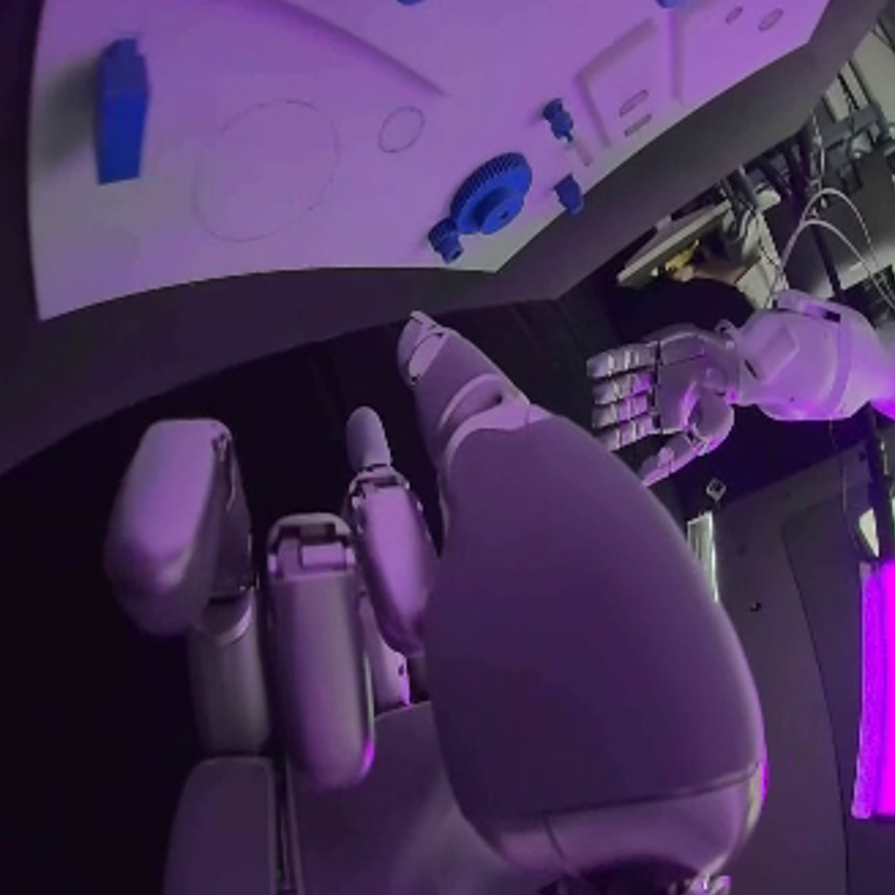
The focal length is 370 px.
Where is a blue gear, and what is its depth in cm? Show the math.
Pixel: (484, 197)
Edge pixels: (459, 229), (526, 162)
Apparent span = √((526 − 459)² + (229 − 162)²) = 95 px
Actual span ≈ 5.8 cm
Distance = focal length × actual span ÷ apparent span = 370 × 5.8 ÷ 95 = 22.6 cm
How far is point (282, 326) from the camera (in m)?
0.228
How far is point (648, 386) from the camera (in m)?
0.302
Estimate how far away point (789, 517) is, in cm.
196.9
